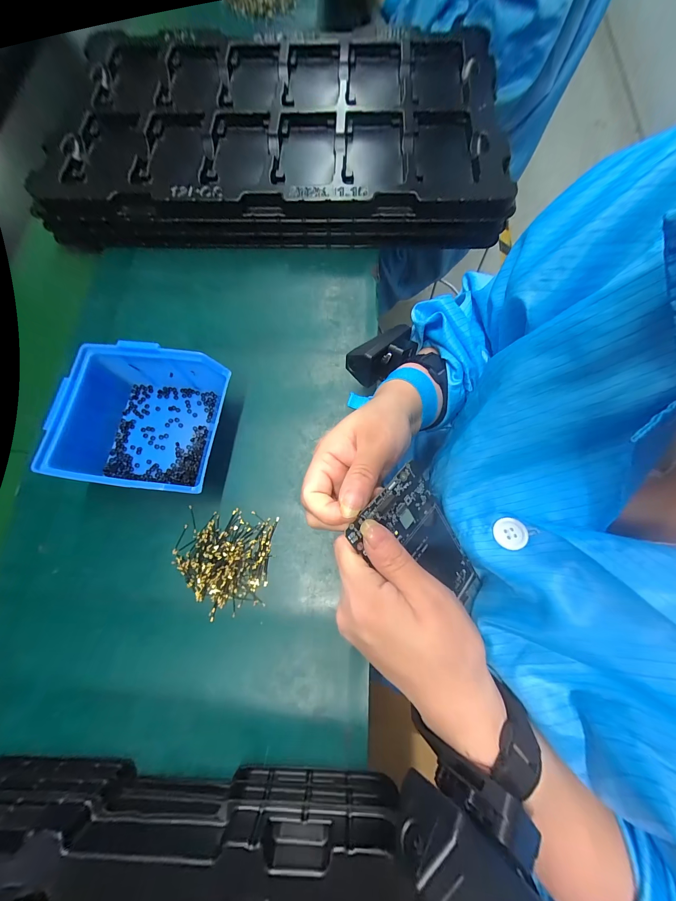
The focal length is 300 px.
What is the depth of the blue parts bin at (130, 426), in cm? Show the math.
Edge pixels: (54, 399), (216, 432)
Real size ≈ 15.8 cm
Size in pixels = √((216 - 54)² + (432 - 399)²) = 165 px
Depth = focal length · real size / size in pixels = 300 · 15.8 / 165 = 28.7 cm
